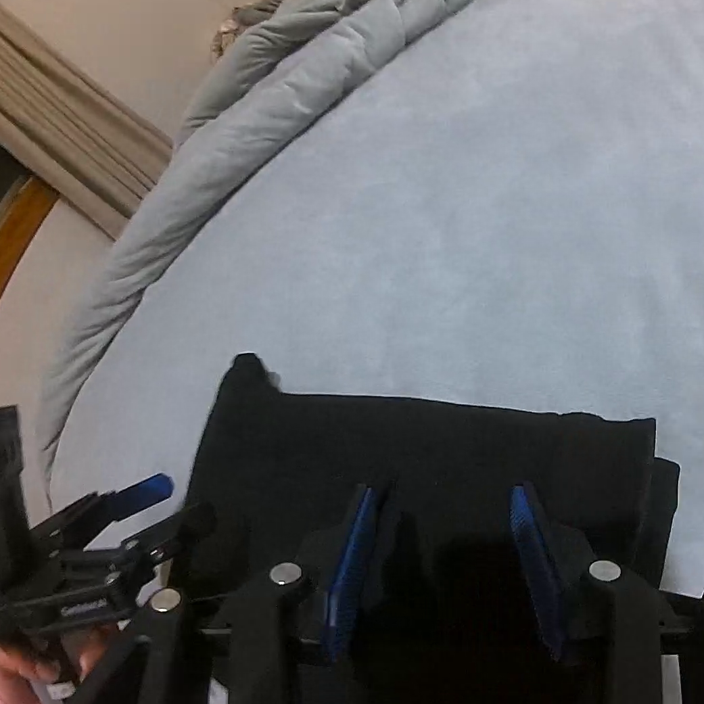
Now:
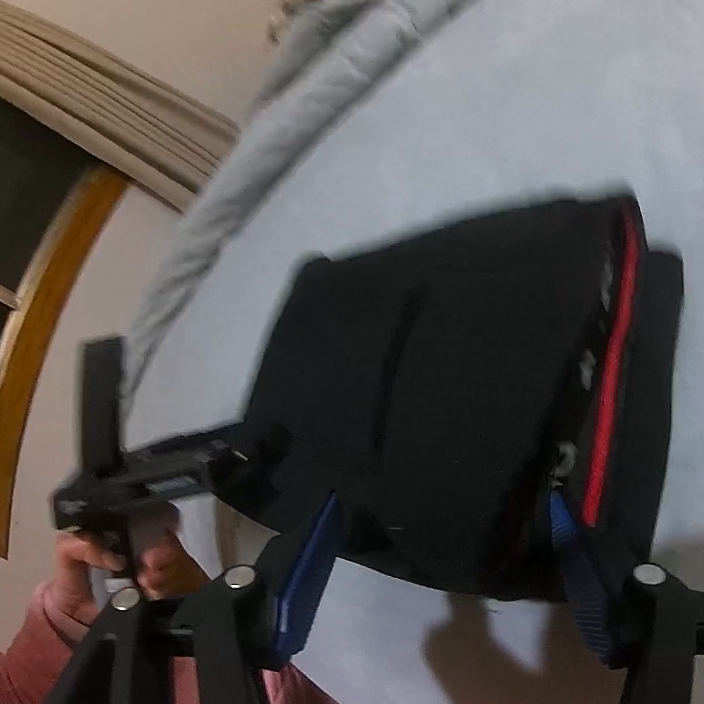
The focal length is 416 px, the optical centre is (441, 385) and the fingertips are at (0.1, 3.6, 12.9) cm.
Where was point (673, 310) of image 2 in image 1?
[669, 509]
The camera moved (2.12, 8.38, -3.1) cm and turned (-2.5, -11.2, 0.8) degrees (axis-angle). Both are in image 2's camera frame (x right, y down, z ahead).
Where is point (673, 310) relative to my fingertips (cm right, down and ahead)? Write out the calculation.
In image 1: (669, 509)
Lens distortion: too large to triangulate
Estimated depth ≈ 16.0 cm
Right of the camera ≈ 10.2 cm
Down from the camera ≈ -3.3 cm
Offset = (right, down, depth) - fingertips = (10.2, -3.3, 16.0) - (0.1, 3.6, 12.9) = (10.1, -6.9, 3.1) cm
If I closed now, would that point be between the fingertips? no
